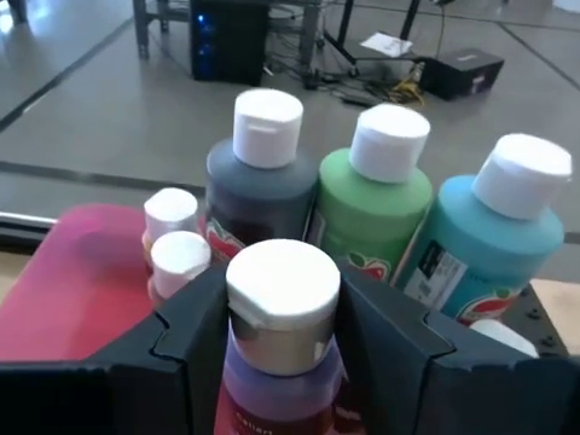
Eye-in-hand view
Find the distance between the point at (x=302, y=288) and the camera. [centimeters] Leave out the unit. 9.2
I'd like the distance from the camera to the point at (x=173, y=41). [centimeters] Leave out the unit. 293.9
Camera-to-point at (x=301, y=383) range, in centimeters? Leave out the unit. 9.8
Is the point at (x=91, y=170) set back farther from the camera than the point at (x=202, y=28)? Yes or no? No
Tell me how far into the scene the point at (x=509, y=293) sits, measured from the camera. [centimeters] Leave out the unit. 17.0
